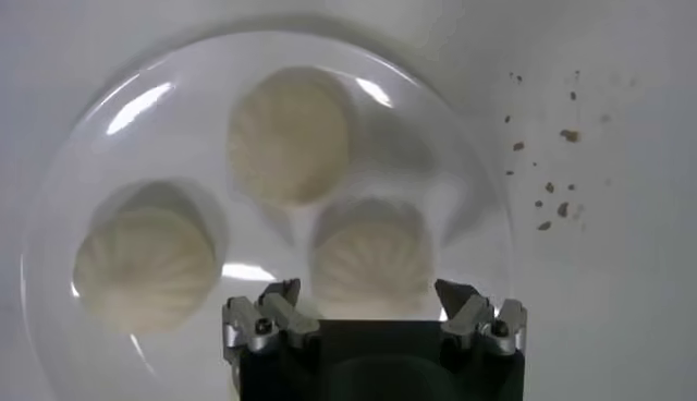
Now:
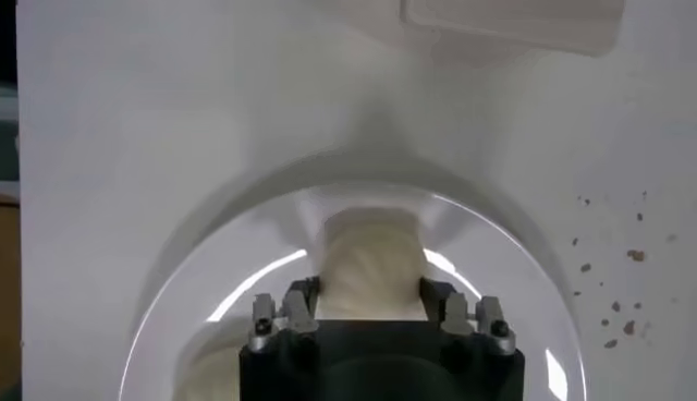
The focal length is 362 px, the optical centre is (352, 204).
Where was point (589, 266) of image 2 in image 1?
[522, 145]
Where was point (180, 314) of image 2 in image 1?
[93, 170]
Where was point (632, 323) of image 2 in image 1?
[565, 204]
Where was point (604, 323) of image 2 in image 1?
[538, 204]
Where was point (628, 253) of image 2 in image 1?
[562, 132]
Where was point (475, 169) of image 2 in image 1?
[403, 41]
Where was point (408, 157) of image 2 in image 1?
[335, 27]
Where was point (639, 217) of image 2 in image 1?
[573, 96]
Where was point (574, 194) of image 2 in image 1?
[506, 70]
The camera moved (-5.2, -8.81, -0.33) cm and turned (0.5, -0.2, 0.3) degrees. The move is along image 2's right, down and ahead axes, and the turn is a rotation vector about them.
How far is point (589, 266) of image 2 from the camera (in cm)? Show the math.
Same point in image 1: (522, 145)
Lens distortion: small
Without the rotation = (522, 145) rotated by (-0.5, 0.2, -0.3) degrees = (523, 147)
Parallax in y = 147 − 266 = -119 px
Pixels from centre = 147 − 204 = -57 px
Depth = (focal length × move down − pixels from centre × move ahead) ÷ parallax = (362 × (-8.81) − (-57) × (-0.33)) ÷ (-119) = (-3189.22 − 18.81) ÷ (-119) = -3208.03 ÷ (-119) = 27.0 cm
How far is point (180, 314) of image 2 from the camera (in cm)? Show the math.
Same point in image 1: (93, 170)
Lens distortion: small
Without the rotation = (93, 170) rotated by (-0.5, 0.2, -0.3) degrees = (95, 175)
Parallax in y = 175 − 314 = -139 px
Pixels from centre = 175 − 204 = -29 px
Depth = (focal length × move down − pixels from centre × move ahead) ÷ parallax = (362 × (-8.81) − (-29) × (-0.33)) ÷ (-139) = (-3189.22 − 9.57) ÷ (-139) = -3198.79 ÷ (-139) = 23.0 cm
